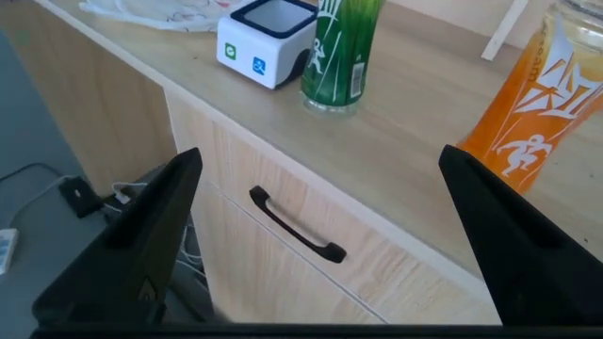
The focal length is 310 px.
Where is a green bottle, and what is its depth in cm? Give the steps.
Location: (334, 78)
Edges: (312, 48), (367, 60)
Span in pixels = sqrt((367 - 312)**2 + (60 - 48)**2) = 56 px
Actual span ~ 5.5 cm
Depth = focal length * actual span / span in pixels = 310 * 5.5 / 56 = 30.4 cm
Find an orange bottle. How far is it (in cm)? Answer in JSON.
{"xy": [549, 98], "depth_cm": 20.0}
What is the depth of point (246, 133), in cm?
31.9
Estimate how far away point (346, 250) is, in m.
0.307
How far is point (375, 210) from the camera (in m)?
0.266
